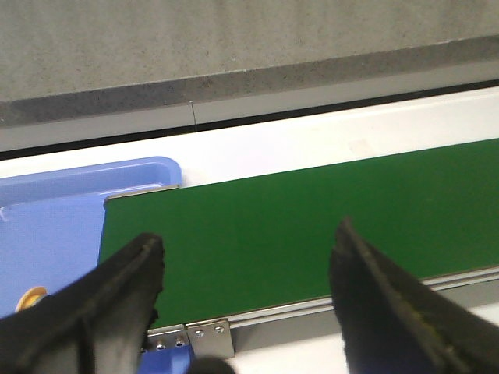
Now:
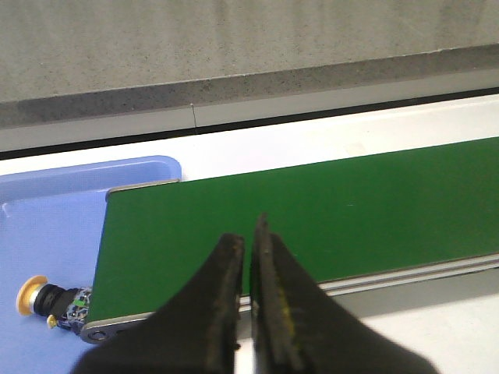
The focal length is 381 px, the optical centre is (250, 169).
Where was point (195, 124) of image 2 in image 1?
[194, 121]
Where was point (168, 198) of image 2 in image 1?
[167, 206]
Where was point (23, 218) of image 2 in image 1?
[21, 223]
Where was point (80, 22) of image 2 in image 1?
[74, 12]
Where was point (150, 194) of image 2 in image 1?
[149, 201]
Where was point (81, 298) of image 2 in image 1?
hidden
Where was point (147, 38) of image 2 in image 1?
[143, 30]
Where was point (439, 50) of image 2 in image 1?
[447, 41]
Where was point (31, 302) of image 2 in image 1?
hidden
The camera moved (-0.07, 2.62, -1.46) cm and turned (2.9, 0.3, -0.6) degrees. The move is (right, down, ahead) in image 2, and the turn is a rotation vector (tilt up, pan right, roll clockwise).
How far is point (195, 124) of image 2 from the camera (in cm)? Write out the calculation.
Match in image 1: (194, 121)
Lens distortion: small
With the camera's turn undone = (194, 121) rotated by (-2.9, -0.3, 0.6) degrees = (193, 140)
Shift in y = 140 - 124 = 16 px
Pixels from centre = 140 - 169 = -29 px
Depth = (focal length * move down - pixels from centre * move ahead) / shift = (381 * 2.62 - (-29) * (-1.46)) / 16 = (998.22 - 42.34) / 16 = 955.88 / 16 = 59.7 cm
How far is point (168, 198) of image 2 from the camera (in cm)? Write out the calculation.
Match in image 1: (167, 206)
Lens distortion: small
With the camera's turn undone = (167, 206) rotated by (-2.9, -0.3, 0.6) degrees = (164, 225)
Shift in y = 225 - 198 = 27 px
Pixels from centre = 225 - 169 = 56 px
Depth = (focal length * move down - pixels from centre * move ahead) / shift = (381 * 2.62 - 56 * (-1.46)) / 27 = (998.22 - (-81.76)) / 27 = 1079.98 / 27 = 40.0 cm
